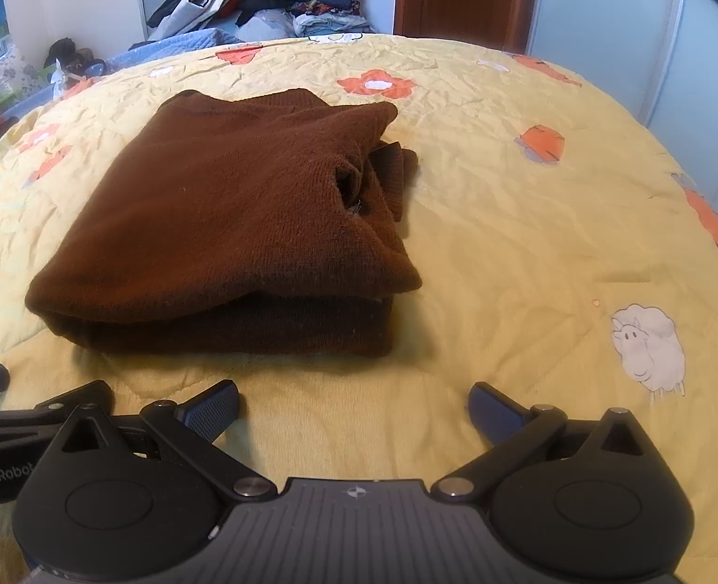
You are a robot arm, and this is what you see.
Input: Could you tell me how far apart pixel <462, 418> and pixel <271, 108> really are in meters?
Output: It's about 0.277 metres.
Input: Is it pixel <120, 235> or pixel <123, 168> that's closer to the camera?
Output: Pixel <120, 235> is closer to the camera.
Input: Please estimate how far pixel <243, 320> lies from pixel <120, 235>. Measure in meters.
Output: Somewhere around 0.083 metres.
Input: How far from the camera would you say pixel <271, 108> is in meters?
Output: Somewhere near 0.266 metres.
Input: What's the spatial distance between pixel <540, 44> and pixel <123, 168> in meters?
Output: Estimated: 1.514 metres.
